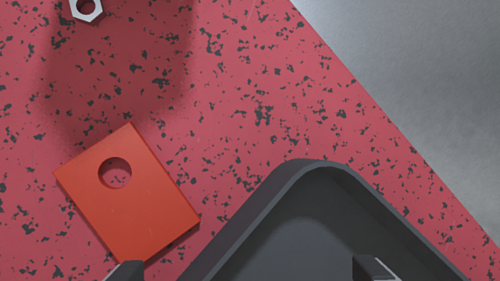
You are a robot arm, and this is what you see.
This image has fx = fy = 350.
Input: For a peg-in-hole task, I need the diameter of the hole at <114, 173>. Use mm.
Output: 18
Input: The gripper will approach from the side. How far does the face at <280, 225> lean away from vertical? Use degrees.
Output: 90
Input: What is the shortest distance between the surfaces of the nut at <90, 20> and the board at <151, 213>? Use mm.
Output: 59
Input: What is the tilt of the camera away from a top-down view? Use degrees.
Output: 9
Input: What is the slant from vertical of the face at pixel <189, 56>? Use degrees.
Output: 90
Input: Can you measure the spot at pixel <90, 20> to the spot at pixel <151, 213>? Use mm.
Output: 113
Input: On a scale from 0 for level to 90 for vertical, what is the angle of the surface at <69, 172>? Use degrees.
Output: 0
